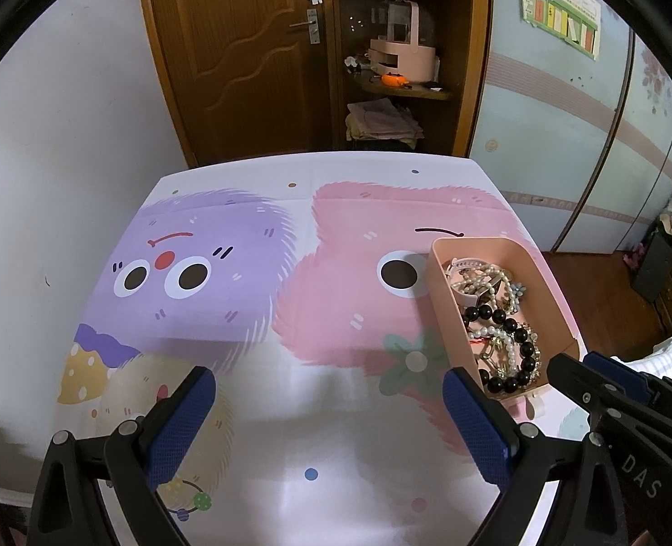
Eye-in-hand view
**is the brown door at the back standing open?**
No, the brown door is shut.

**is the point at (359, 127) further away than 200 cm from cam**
Nope

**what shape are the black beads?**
Round, like little balls

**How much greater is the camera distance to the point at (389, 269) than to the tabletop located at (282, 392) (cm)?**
8.9 cm

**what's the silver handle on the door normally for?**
It's used to open and close the door.

